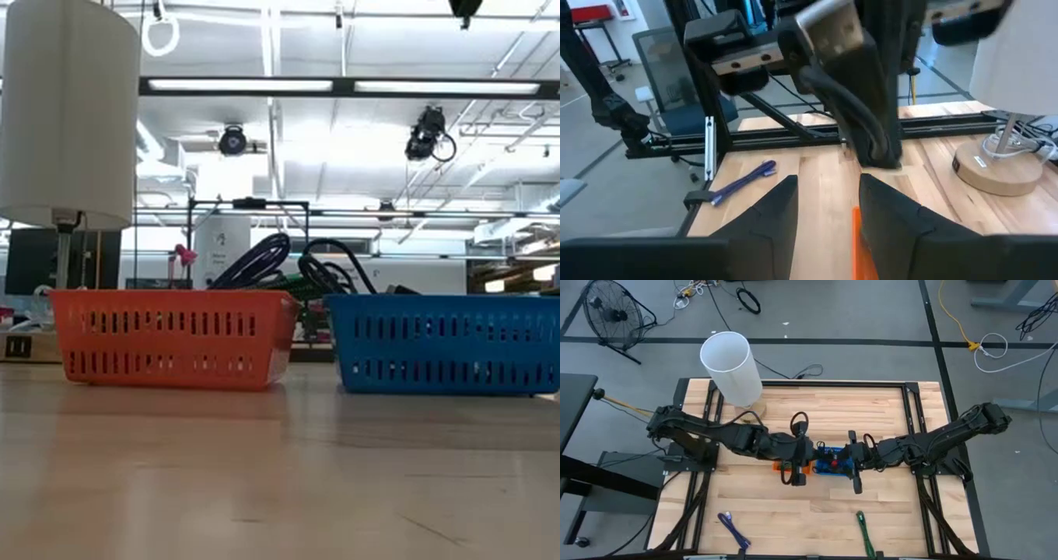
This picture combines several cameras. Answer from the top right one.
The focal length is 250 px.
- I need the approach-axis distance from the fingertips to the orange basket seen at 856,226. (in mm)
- Around 208 mm forward.
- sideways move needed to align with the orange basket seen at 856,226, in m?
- Maybe 0.061 m right.
